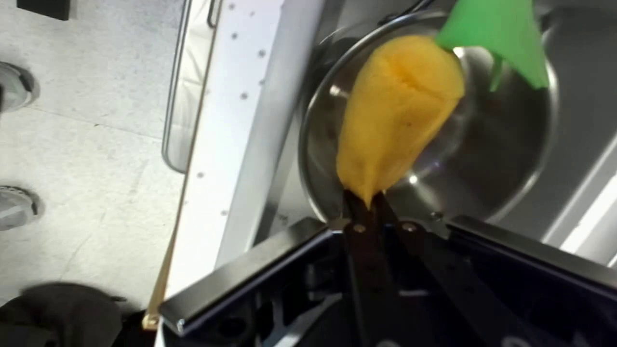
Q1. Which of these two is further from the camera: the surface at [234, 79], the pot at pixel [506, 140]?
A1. the pot at pixel [506, 140]

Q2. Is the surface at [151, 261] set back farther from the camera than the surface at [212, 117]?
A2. yes

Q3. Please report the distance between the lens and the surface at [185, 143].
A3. about 0.296 metres

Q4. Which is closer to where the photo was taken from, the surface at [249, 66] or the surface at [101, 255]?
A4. the surface at [249, 66]

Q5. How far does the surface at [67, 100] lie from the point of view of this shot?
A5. about 0.697 metres

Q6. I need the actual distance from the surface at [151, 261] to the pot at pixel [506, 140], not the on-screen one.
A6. about 0.887 metres

